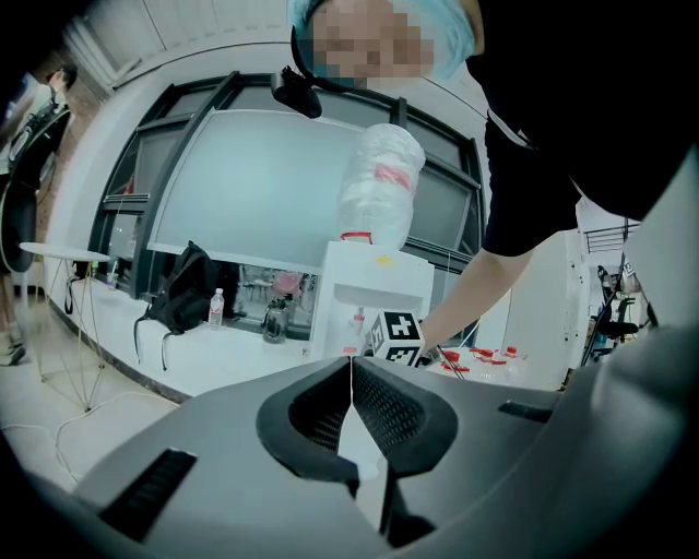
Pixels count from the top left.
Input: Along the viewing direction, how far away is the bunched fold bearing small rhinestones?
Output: Can't see any bunched fold bearing small rhinestones
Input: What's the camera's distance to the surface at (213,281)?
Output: 800 mm
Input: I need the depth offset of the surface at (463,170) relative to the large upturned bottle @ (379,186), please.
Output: 817 mm
